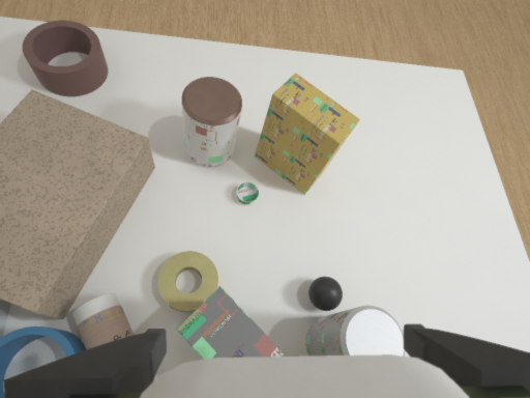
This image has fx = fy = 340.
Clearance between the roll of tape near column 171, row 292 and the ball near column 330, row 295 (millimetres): 115
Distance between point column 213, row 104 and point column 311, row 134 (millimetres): 123
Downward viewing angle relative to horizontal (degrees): 64
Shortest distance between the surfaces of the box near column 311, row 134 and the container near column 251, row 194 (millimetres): 44
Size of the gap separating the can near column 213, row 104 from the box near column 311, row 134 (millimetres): 32
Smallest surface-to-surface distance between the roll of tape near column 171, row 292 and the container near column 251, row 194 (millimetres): 92
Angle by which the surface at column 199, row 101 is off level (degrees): 0
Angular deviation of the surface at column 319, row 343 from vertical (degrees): 0
